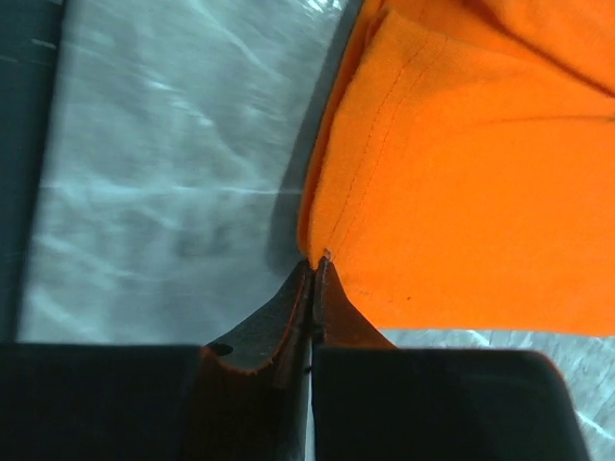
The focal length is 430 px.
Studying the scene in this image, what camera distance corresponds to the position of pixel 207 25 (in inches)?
4.78

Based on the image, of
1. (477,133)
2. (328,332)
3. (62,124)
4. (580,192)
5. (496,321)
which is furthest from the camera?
(496,321)

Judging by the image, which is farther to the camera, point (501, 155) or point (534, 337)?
point (534, 337)

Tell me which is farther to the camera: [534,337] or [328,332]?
[534,337]

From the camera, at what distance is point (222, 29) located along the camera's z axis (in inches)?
4.83

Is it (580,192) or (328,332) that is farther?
(580,192)

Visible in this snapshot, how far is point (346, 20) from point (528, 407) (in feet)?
0.412

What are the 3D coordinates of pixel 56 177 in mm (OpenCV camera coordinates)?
(-75, -16, 131)

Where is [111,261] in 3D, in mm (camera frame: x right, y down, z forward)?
(-66, 10, 146)

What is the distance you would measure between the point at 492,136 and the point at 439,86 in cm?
3.1

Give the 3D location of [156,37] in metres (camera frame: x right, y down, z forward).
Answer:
(-0.042, -0.054, 0.120)

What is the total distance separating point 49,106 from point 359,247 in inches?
4.12

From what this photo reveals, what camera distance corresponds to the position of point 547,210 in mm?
172

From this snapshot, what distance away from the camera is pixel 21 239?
0.445 feet

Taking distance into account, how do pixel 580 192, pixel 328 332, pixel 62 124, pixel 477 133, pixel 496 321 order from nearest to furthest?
pixel 328 332, pixel 62 124, pixel 477 133, pixel 580 192, pixel 496 321

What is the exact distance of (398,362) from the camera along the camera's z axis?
3.3cm

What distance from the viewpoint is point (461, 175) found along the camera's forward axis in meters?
0.153

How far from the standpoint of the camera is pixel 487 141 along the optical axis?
0.150m

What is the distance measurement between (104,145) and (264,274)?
69 millimetres

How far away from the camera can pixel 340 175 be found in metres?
0.141

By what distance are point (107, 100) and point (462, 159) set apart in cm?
11.7

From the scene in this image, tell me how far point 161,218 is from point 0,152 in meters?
0.047

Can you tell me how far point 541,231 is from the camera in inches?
6.94
